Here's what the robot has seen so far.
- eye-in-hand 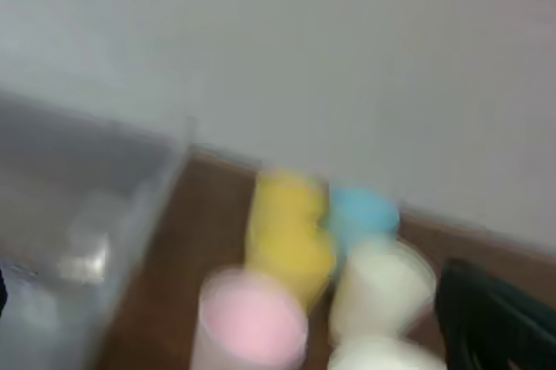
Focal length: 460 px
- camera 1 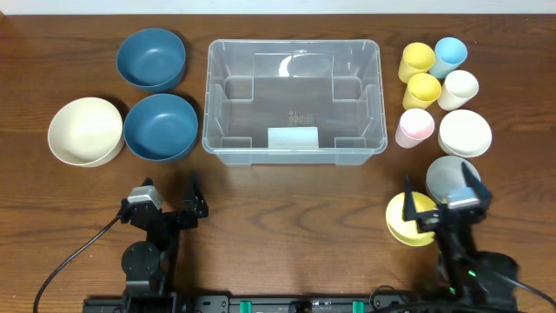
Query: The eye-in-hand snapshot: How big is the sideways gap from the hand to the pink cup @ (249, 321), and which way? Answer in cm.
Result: Right by 2.7cm
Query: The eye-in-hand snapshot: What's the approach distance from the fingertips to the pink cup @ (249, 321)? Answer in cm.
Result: 18.3cm
